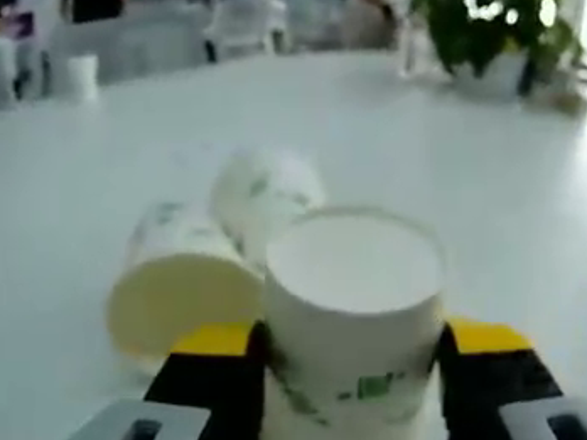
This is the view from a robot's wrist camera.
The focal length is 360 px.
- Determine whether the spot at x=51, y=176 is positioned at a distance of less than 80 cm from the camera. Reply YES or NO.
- YES
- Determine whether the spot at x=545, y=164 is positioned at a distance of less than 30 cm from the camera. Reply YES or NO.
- NO
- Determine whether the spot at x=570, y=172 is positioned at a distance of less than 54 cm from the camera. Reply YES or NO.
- YES
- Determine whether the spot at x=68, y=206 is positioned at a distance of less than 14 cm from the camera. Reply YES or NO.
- NO
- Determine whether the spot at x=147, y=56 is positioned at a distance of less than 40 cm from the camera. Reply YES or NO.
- NO
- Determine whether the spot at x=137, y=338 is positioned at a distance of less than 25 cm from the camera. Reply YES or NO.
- YES
